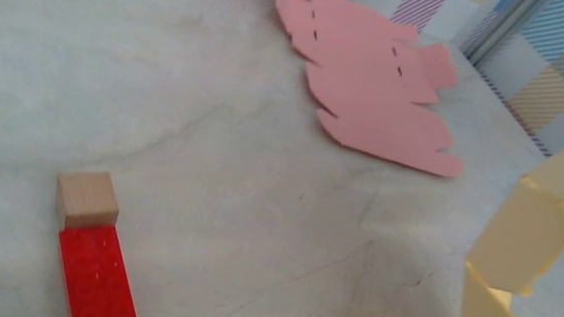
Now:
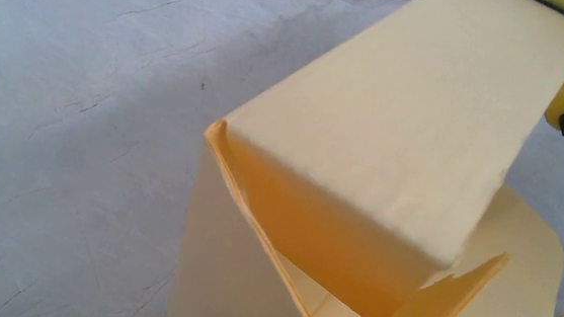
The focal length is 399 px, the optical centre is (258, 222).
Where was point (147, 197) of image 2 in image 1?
[265, 247]
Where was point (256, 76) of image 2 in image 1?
[330, 200]
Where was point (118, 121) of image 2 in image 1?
[256, 205]
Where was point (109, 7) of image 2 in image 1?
[259, 146]
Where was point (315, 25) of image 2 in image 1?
[369, 179]
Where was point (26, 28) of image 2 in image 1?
[220, 148]
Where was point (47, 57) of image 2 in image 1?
[227, 165]
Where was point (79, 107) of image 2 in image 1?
[239, 193]
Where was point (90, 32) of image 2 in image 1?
[249, 157]
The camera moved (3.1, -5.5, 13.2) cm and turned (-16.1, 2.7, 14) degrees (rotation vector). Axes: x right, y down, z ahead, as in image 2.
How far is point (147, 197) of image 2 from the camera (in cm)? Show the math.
Same point in image 1: (265, 247)
Lens distortion: small
Without the rotation = (265, 247) rotated by (16.1, -2.7, -14) degrees = (238, 134)
Disparity in x = 238 - 147 = 91 px
Pixels from centre = 238 - 258 = -20 px
Depth = (focal length * move right - pixels from centre * move ahead) / disparity = (399 * 3.1 - (-20) * 13.2) / 91 = (1236.9 - (-264)) / 91 = 1500.9 / 91 = 16.5 cm
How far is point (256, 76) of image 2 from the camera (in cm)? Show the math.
Same point in image 1: (330, 200)
Lens distortion: small
Without the rotation = (330, 200) rotated by (16.1, -2.7, -14) degrees = (293, 68)
Disparity in x = 293 - 256 = 37 px
Pixels from centre = 293 - 258 = 35 px
Depth = (focal length * move right - pixels from centre * move ahead) / disparity = (399 * 3.1 - 35 * 13.2) / 37 = (1236.9 - 462) / 37 = 774.9 / 37 = 20.9 cm
